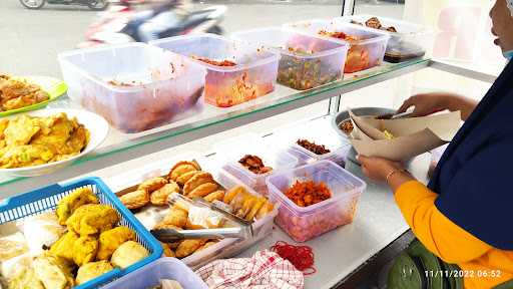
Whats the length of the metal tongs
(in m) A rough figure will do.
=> Roughly 0.2 m.
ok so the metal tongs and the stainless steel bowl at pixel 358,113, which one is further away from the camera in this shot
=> The stainless steel bowl.
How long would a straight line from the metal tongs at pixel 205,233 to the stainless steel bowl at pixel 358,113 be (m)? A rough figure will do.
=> Roughly 0.7 m.
